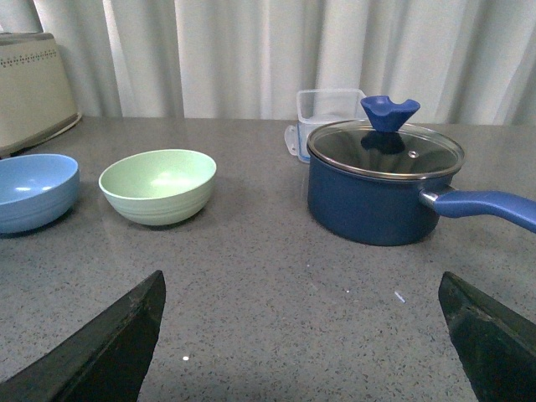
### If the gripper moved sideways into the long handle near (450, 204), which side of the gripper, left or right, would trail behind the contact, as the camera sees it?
Left

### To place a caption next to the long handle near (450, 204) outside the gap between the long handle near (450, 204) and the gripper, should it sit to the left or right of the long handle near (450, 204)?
Right

